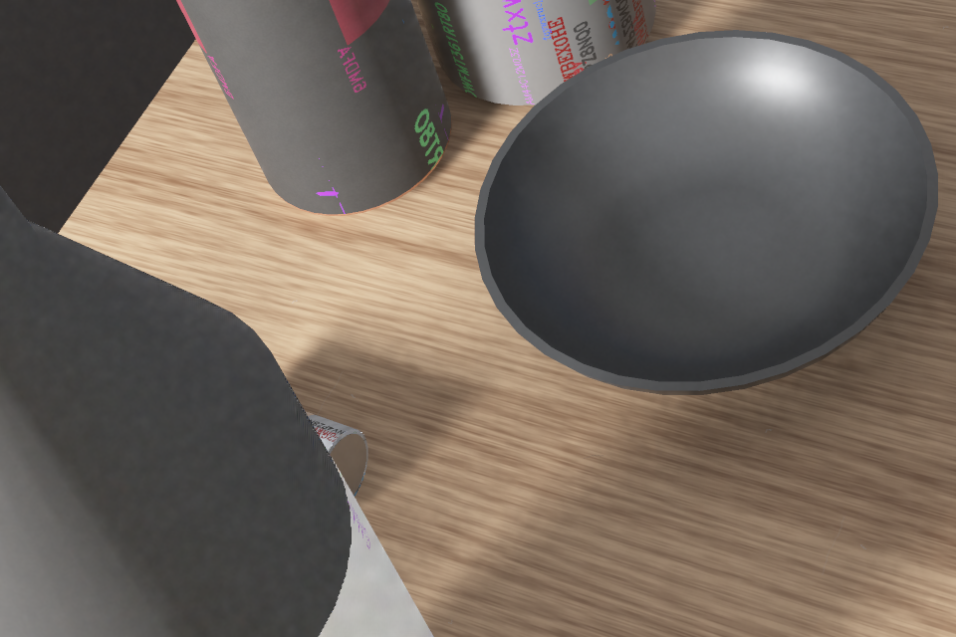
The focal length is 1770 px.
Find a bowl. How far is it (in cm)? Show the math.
Pixel: (706, 212)
Edge pixels: (480, 269), (933, 156)
Size in pixels = √((933 - 480)² + (269 - 156)²) = 467 px
Physical size ≈ 13.3 cm
Distance from the camera = focal length · physical size / size in pixels = 1770 · 13.3 / 467 = 50.4 cm
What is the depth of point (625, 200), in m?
0.553
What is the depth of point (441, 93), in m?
0.581
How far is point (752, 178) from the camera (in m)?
0.547
